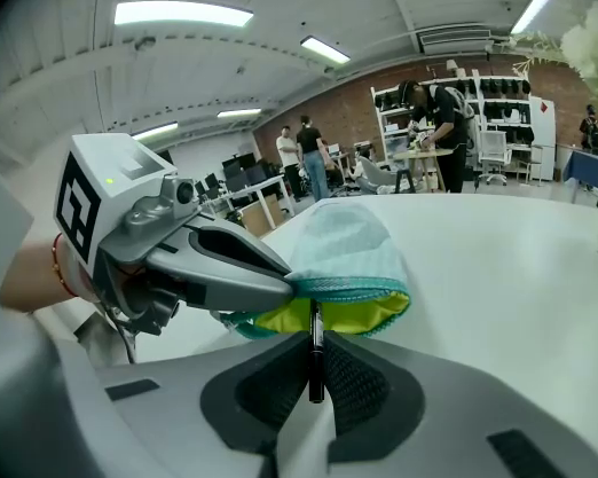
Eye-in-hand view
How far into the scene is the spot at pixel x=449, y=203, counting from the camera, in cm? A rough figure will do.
I'd estimate 28 centimeters.

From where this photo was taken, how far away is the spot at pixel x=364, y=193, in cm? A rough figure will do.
277 centimeters or so.

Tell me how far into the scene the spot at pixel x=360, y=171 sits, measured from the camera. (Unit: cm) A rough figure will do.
I'd say 258 centimeters.

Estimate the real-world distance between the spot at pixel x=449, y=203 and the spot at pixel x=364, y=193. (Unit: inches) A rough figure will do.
About 107 inches, straight-line.

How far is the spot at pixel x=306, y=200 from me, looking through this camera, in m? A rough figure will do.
3.89 meters, roughly.

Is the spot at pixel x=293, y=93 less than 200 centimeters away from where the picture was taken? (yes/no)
No.

